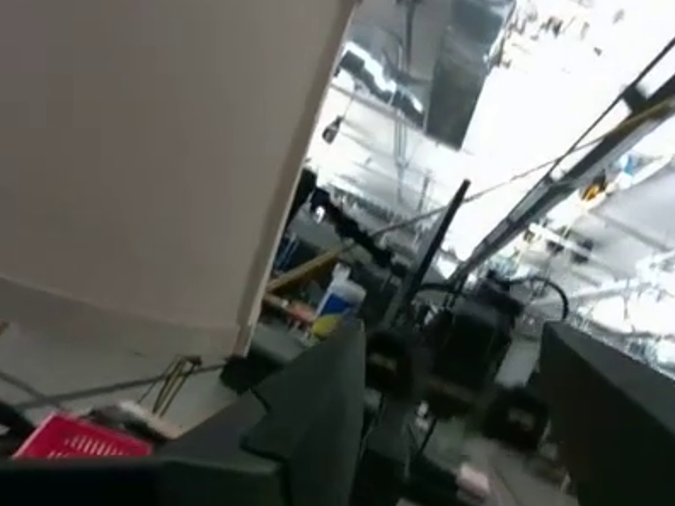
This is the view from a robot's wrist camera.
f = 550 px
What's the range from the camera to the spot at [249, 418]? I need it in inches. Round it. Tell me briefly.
Approximately 3 inches.
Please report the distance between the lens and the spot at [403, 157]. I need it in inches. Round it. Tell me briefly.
Around 200 inches.
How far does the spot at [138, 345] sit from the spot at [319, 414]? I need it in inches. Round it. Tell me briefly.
They're about 7 inches apart.
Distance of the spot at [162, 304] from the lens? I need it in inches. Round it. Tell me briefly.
Depth: 10 inches.
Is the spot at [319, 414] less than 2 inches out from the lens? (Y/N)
N
